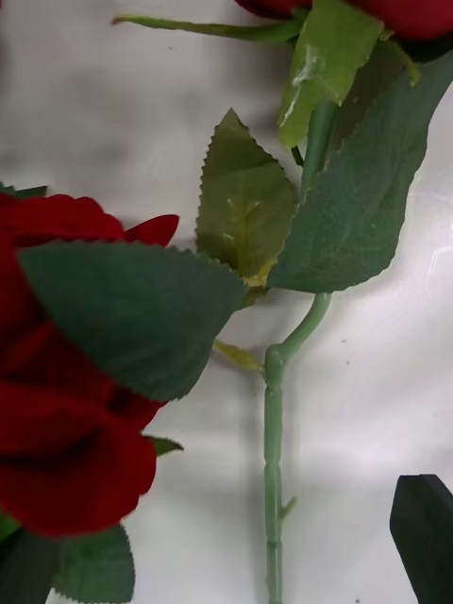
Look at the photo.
What distance separates point [255, 531] from the camera?

Point [255, 531] is at a depth of 0.146 m.

Point [200, 528] is less than 0.09 m from camera, true? (Y/N)

N

From the camera, how far is point [109, 359]?

Seen from the camera, point [109, 359] lies at a depth of 0.070 m.

What is the depth value of point [341, 430]?

Along the camera's viewing axis, point [341, 430] is 0.128 m out.

Camera-to-point [216, 166] range?

Point [216, 166] lies at roughly 0.108 m from the camera.

